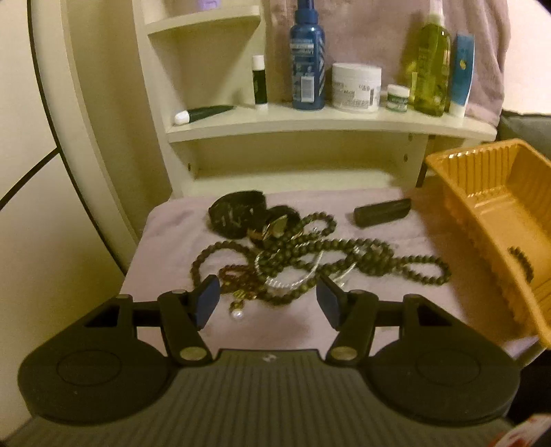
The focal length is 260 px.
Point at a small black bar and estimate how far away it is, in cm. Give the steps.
Pixel: (382, 212)
Endpoints: (380, 202), (385, 223)
Apparent size = √((385 − 380)² + (223 − 202)²) = 22 px
Actual size ≈ 2.3 cm
Depth = focal length × actual size ÷ apparent size = 260 × 2.3 ÷ 22 = 27.2 cm
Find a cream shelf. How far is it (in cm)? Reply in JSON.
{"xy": [310, 117], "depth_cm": 26.8}
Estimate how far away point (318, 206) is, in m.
0.294
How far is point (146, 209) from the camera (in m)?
0.462
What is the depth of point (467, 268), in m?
0.205
